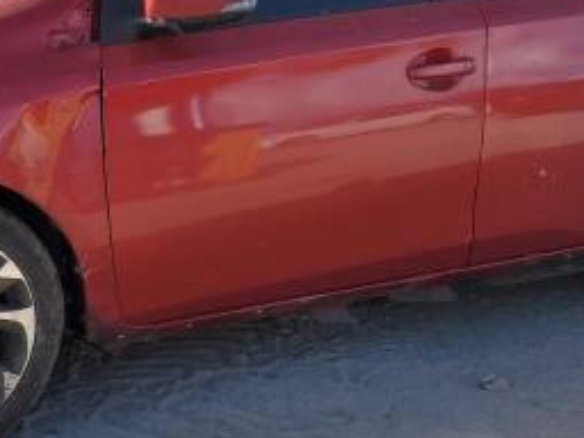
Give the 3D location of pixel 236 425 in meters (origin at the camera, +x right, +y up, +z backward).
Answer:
(-0.17, -0.62, -3.81)

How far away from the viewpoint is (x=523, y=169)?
14.2 feet

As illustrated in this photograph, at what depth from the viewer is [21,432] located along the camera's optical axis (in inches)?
144

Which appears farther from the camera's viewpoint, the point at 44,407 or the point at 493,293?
the point at 493,293

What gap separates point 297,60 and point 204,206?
52cm

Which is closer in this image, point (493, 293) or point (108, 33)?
point (108, 33)

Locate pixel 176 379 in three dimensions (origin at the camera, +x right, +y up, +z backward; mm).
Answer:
(-371, -517, -4077)

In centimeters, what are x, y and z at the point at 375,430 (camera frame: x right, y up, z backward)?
(25, -63, -388)

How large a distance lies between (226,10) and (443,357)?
5.17 feet

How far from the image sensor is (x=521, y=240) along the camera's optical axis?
4481mm

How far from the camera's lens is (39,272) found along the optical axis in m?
3.44

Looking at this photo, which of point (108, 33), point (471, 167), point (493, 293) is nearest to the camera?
point (108, 33)

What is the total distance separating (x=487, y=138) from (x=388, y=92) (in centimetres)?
44

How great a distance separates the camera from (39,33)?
134 inches

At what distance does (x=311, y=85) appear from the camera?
3.77 meters

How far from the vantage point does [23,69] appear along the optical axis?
3.35m

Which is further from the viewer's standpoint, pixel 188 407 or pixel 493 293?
pixel 493 293

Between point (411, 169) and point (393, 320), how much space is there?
888mm

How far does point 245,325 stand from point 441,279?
0.72 m

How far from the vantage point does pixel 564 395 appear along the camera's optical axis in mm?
4234

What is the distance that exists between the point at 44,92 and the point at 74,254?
0.48 metres

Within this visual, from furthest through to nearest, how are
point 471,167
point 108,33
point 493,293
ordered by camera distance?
point 493,293
point 471,167
point 108,33

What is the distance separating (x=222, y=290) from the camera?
3824mm
